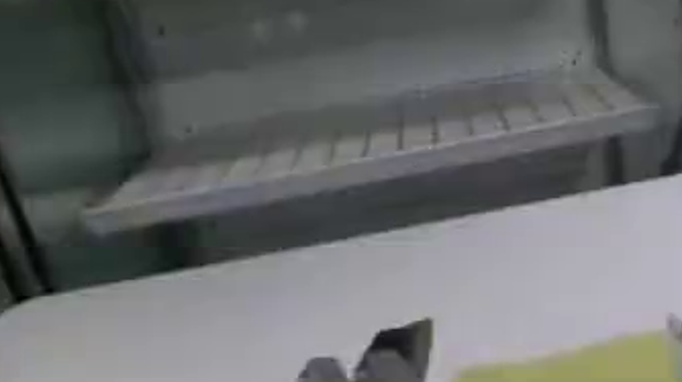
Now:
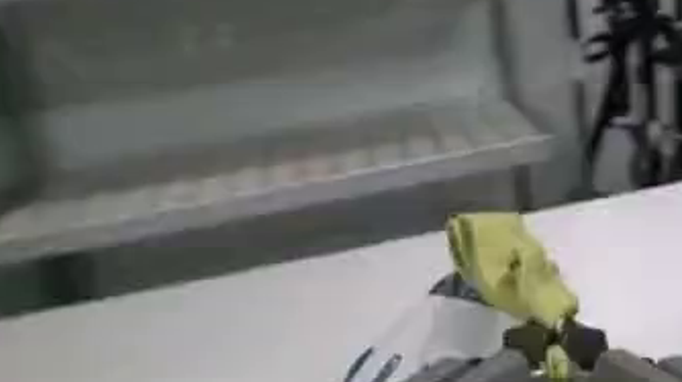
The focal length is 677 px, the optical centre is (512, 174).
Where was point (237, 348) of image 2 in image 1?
[382, 310]
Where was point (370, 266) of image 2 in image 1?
[501, 232]
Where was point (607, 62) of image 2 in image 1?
out of view
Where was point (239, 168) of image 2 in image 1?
[340, 137]
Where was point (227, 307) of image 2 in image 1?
[363, 270]
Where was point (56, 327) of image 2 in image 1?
[198, 287]
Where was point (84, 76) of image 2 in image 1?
[190, 48]
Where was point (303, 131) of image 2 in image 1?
[397, 101]
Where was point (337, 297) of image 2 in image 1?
[474, 262]
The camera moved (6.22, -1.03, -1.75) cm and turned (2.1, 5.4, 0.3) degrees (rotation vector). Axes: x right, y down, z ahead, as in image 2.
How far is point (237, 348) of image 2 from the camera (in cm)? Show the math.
In image 1: (382, 310)
Lens distortion: small
Corrected for the turn = (382, 310) rotated by (-2.1, -5.4, -0.3) degrees = (314, 340)
Disparity in x = 314 - 237 = 77 px
Pixels from centre = 314 - 512 = -198 px
Depth = (focal length * move right - pixels from centre * move ahead) / disparity = (677 * 6.22 - (-198) * (-1.75)) / 77 = (4210.94 - 346.5) / 77 = 3864.44 / 77 = 50.2 cm
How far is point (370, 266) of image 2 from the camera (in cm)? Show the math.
In image 1: (501, 232)
Lens distortion: small
Corrected for the turn = (501, 232) rotated by (-2.1, -5.4, -0.3) degrees = (437, 258)
Disparity in x = 437 - 370 = 67 px
Pixels from centre = 437 - 512 = -75 px
Depth = (focal length * move right - pixels from centre * move ahead) / disparity = (677 * 6.22 - (-75) * (-1.75)) / 67 = (4210.94 - 131.25) / 67 = 4079.69 / 67 = 60.9 cm
